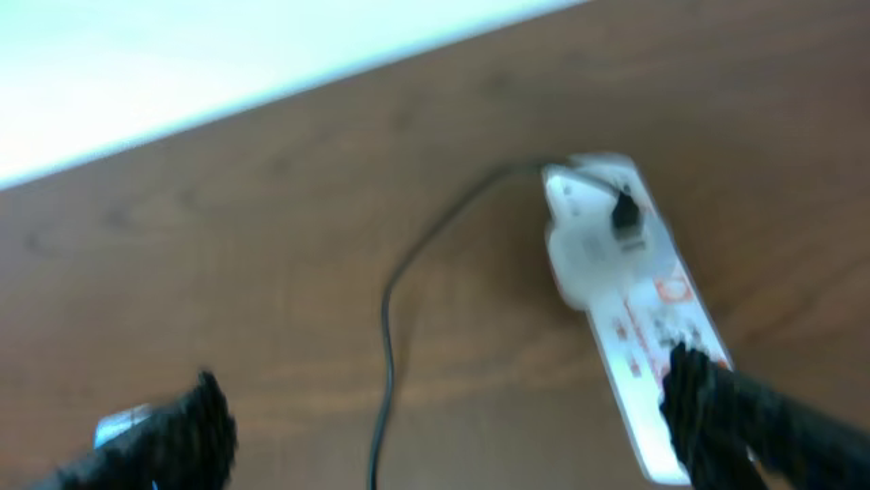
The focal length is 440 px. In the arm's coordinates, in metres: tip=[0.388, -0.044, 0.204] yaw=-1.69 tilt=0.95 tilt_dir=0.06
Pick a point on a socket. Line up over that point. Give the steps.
Socket: at (639, 339)
Going straight down, the gripper lands at: (512, 458)
Offset right in the image: about 0.082 m
Offset up in the image: about 0.062 m
Image right, in the arm's axes = (cos(yaw), sin(yaw)) = (cos(-1.69), sin(-1.69)) = (-0.119, -0.993)
Image up, in the arm's axes = (-sin(yaw), cos(yaw)) = (0.993, -0.119)
Move = offset right * image right + offset up * image up = 0.082 * (-0.119, -0.993) + 0.062 * (0.993, -0.119) = (0.052, -0.089) m
Target = tip + move = (0.388, -0.044) + (0.052, -0.089) = (0.440, -0.133) m
Length of the move = sqrt(0.052^2 + (-0.089)^2) = 0.103 m
Lined up already (within 0.02 m)? 0.103 >= 0.02, so no
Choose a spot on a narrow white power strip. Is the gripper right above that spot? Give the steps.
Narrow white power strip: at (625, 313)
Going straight down, the gripper lands at: (512, 458)
Offset right in the image: about 0.078 m
Offset up in the image: about 0.078 m
Image right, in the arm's axes = (cos(yaw), sin(yaw)) = (cos(-1.69), sin(-1.69)) = (-0.119, -0.993)
Image up, in the arm's axes = (-sin(yaw), cos(yaw)) = (0.993, -0.119)
Move = offset right * image right + offset up * image up = 0.078 * (-0.119, -0.993) + 0.078 * (0.993, -0.119) = (0.068, -0.087) m
Target = tip + move = (0.388, -0.044) + (0.068, -0.087) = (0.456, -0.131) m
Length of the move = sqrt(0.068^2 + (-0.087)^2) = 0.110 m
Lined up (within 0.02 m)? 0.110 >= 0.02, so no
